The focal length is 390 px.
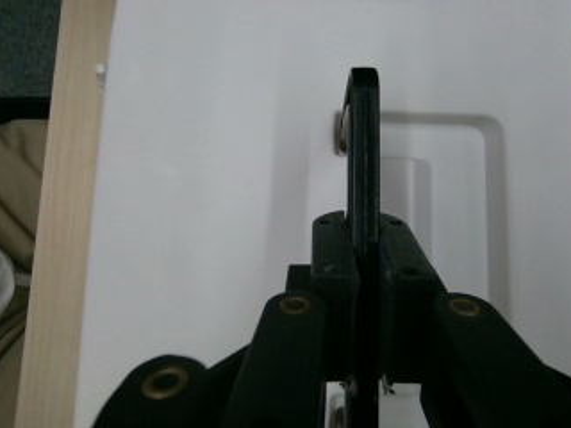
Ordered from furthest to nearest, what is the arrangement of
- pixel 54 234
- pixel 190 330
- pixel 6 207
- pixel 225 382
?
pixel 6 207 > pixel 54 234 > pixel 190 330 > pixel 225 382

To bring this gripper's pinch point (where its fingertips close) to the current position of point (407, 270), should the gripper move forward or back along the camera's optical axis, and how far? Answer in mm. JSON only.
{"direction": "back", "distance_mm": 31}

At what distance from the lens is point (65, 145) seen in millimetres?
338

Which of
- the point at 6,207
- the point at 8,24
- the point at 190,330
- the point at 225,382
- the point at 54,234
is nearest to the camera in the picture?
the point at 225,382

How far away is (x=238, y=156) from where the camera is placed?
0.182m

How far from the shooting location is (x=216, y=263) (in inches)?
6.97

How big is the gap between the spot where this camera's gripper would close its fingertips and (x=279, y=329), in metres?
0.049

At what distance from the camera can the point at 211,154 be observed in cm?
18.2

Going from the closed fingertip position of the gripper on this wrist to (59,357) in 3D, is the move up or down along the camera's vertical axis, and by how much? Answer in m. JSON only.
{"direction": "down", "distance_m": 0.104}

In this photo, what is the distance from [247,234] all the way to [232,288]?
2.5 cm

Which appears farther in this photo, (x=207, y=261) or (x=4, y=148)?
(x=4, y=148)

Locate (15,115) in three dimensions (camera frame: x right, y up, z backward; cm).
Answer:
(-32.8, 12.1, -49.6)

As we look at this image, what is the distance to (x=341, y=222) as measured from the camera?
11.7cm

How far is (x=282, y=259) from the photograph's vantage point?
17.5 centimetres

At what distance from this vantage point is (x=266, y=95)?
18.3 centimetres

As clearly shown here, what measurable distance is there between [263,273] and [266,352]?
11.4 centimetres

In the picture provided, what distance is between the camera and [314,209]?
177mm

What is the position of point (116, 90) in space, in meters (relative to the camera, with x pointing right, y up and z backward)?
(-0.078, 0.058, -0.188)

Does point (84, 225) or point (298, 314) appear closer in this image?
point (298, 314)

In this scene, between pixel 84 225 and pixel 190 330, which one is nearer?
pixel 190 330

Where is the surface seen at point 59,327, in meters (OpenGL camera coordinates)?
(-0.178, -0.090, -0.319)

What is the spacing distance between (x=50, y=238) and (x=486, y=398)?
35.3 centimetres

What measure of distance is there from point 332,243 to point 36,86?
3.916ft

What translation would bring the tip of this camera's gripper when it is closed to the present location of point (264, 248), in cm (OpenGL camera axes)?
(-2.7, -0.7, -6.5)

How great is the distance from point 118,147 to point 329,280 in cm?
14.2

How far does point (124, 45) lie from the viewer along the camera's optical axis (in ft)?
0.624
